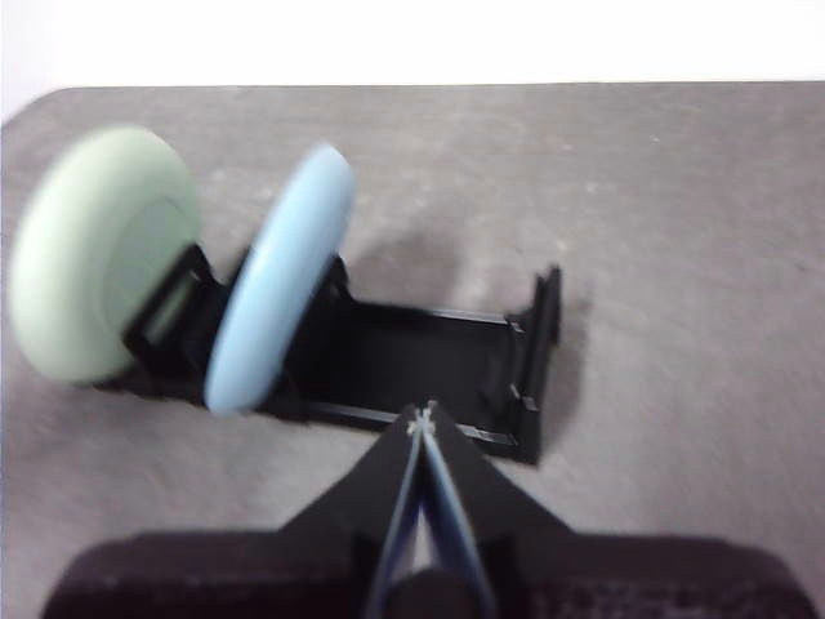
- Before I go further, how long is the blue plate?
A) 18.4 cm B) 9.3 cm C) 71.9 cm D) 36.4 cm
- A
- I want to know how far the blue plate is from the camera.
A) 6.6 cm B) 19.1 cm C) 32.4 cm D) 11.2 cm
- C
